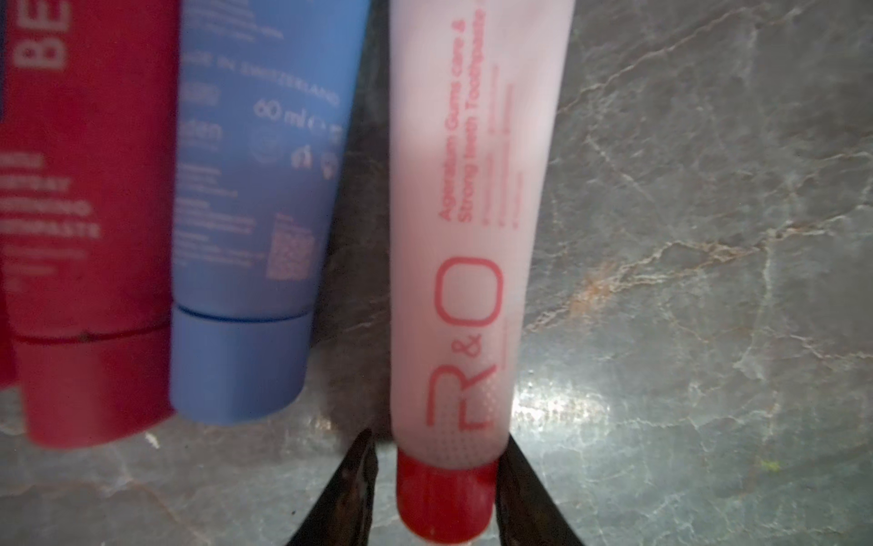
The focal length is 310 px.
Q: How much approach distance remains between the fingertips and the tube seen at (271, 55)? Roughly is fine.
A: The tube seen at (271, 55) is 9 mm ahead.
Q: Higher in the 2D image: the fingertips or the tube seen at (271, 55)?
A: The tube seen at (271, 55) is higher in the 2D image.
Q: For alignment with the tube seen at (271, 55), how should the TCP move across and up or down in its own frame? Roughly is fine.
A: Approximately 32 mm left and 96 mm up.
